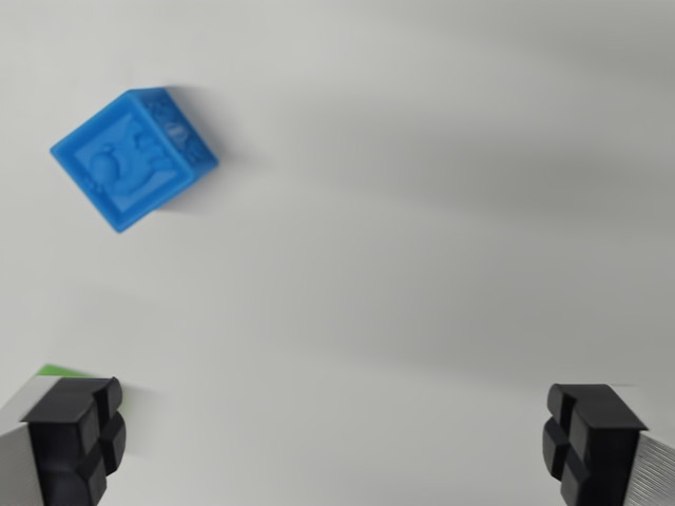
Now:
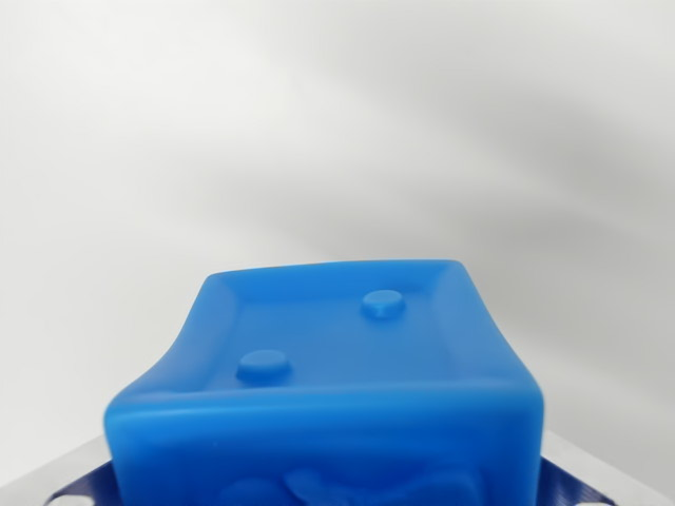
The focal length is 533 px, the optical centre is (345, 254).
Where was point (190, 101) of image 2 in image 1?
out of view
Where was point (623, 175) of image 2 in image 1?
[334, 191]
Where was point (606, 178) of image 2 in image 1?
[321, 196]
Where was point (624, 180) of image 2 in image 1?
[336, 195]
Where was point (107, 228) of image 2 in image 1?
out of view
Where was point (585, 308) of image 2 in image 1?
[341, 299]
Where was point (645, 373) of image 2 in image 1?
[409, 341]
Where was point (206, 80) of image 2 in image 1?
out of view
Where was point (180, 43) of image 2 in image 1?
out of view
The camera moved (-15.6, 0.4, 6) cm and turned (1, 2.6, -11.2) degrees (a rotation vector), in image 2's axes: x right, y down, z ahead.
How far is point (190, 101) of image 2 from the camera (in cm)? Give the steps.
Same point in image 1: out of view, so can't triangulate
Estimated depth ≈ 26.2 cm
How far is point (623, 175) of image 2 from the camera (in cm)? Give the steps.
Same point in image 1: (334, 191)
Lens distortion: small
With the camera's turn undone = (334, 191) rotated by (-1, -2.6, 11.2) degrees = (322, 197)
Parallax in x = 322 - 623 = -301 px
Pixels from centre = 322 - 345 = -23 px
Depth = (focal length · move right - pixels from centre · move ahead) / parallax = (533 · (-15.6) - (-23) · 6) / (-301) = (-8314.8 - (-138)) / (-301) = -8176.8 / (-301) = 27.2 cm
